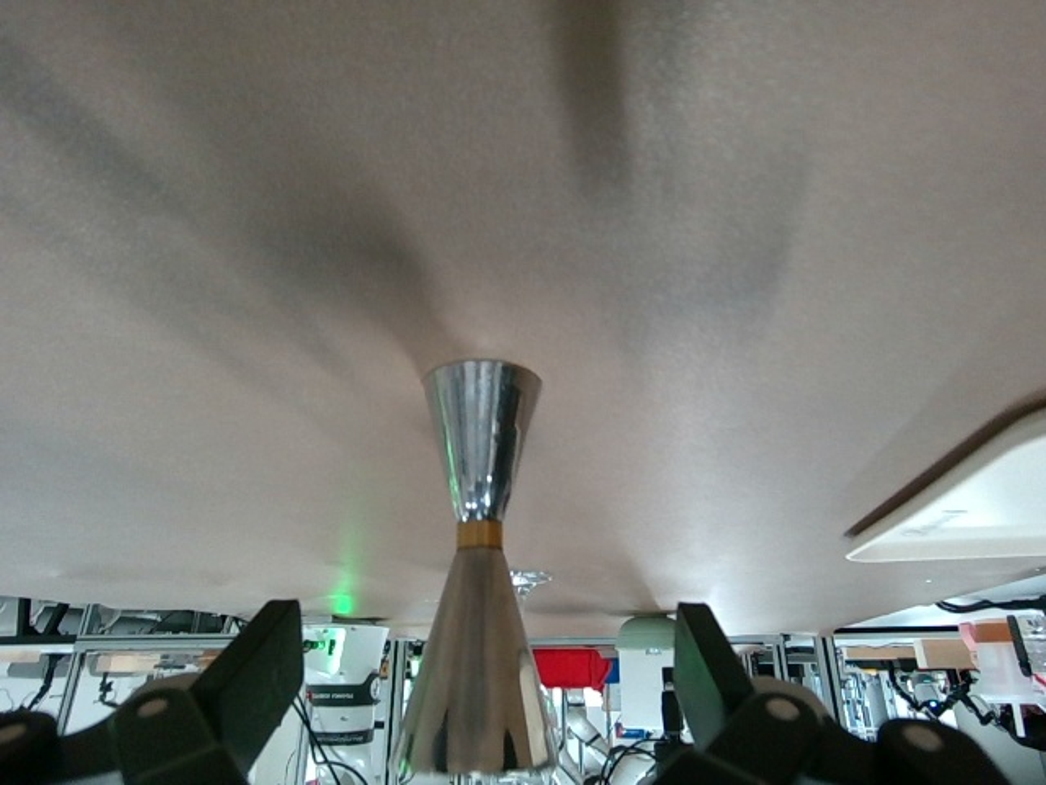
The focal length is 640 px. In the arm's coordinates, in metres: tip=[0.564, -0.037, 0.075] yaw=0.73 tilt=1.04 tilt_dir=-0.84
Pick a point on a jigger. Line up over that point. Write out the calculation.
Jigger: at (474, 638)
Spot straight below the gripper: (488, 639)
Offset right in the image ≈ -0.005 m
Offset up in the image ≈ -0.007 m
Image right, in the arm's axes = (cos(yaw), sin(yaw)) = (cos(0.73), sin(0.73)) = (0.745, 0.667)
Image up, in the arm's axes = (-sin(yaw), cos(yaw)) = (-0.667, 0.745)
Move = offset right × image right + offset up × image up = -0.005 × (0.745, 0.667) + (-0.007) × (-0.667, 0.745) = (0.001, -0.009) m
Target = tip + move = (0.564, -0.037) + (0.001, -0.009) = (0.565, -0.046) m
Length of the move = √(0.001² + (-0.009)²) = 0.009 m
Lined up already (within 0.02 m)? 0.009 < 0.02, so yes
